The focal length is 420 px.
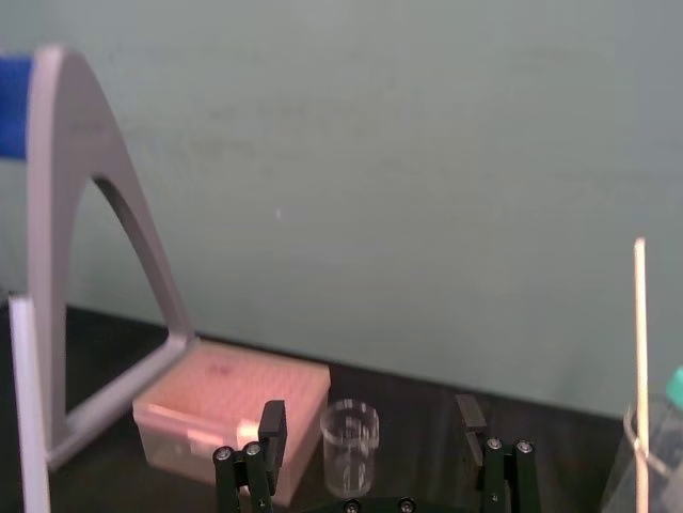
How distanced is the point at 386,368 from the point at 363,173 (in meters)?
0.343

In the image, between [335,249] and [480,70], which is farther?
[335,249]

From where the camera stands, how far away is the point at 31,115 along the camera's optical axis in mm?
258

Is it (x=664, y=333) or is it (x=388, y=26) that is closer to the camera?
(x=388, y=26)

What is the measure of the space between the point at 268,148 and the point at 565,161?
0.425 meters

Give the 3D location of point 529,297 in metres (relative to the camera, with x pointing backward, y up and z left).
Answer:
(-0.625, -0.051, -0.274)

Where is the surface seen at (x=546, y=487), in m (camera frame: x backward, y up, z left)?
(-0.291, -0.157, -0.141)

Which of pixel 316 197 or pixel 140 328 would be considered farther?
pixel 316 197

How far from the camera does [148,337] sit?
450 mm

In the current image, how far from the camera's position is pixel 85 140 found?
11.01 inches

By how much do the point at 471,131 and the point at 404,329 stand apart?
0.328 m

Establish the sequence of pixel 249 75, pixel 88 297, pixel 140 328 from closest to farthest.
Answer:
pixel 140 328, pixel 249 75, pixel 88 297

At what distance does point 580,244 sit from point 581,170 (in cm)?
10.2

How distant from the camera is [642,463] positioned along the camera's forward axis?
20.4 centimetres

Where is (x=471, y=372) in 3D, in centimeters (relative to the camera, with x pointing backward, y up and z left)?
(-70.0, -18.2, -20.9)

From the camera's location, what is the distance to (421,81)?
22.14 inches

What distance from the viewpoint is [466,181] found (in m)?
0.591

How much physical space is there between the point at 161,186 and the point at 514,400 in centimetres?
64.9

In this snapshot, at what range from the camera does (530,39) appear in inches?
20.12

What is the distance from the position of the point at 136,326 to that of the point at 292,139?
347 millimetres

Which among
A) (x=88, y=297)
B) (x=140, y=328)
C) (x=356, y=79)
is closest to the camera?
(x=140, y=328)

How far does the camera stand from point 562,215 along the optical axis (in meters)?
0.571

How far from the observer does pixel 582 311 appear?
2.002ft
